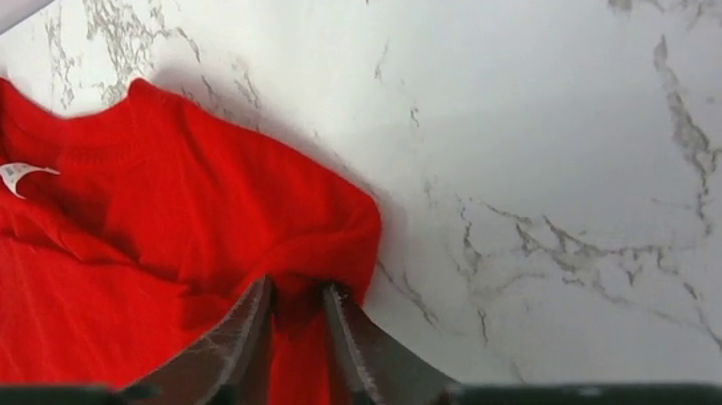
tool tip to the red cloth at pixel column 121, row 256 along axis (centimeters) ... 4.6
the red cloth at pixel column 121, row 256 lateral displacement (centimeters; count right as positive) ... -7.2
